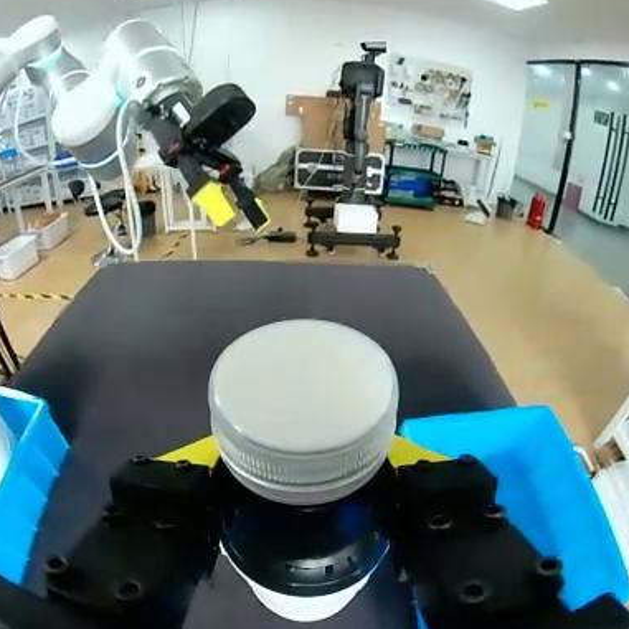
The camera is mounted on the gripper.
the cap at pixel (302, 388) measured width (cm): 4.3
